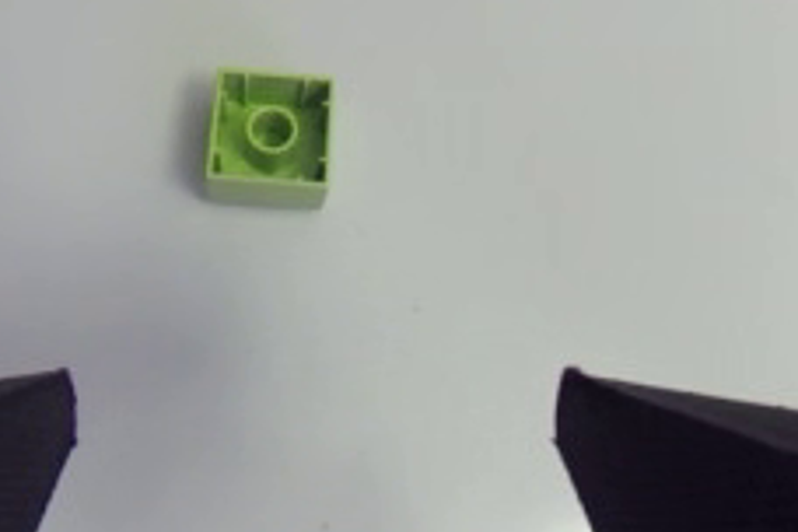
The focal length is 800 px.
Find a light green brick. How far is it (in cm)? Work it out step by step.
Position in the image: (274, 106)
Edge pixels: (210, 135), (325, 143)
Size in the image = √((325 − 210)² + (143 − 135)²) = 115 px
True size ≈ 3.2 cm
Depth = focal length × true size / size in the image = 800 × 3.2 / 115 = 22.3 cm
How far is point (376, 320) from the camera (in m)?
0.21
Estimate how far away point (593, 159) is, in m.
0.24
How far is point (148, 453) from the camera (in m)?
0.20
